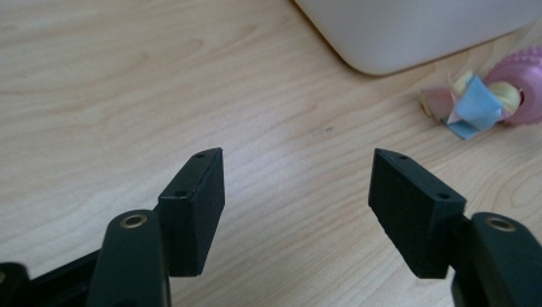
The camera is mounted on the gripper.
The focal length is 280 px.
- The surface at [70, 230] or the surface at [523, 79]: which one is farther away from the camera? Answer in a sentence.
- The surface at [523, 79] lies farther out.
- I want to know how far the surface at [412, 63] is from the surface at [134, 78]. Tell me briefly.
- roughly 21.4 centimetres
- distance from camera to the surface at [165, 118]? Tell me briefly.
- Close to 18.3 centimetres.
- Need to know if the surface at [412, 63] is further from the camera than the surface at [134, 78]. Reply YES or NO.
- YES
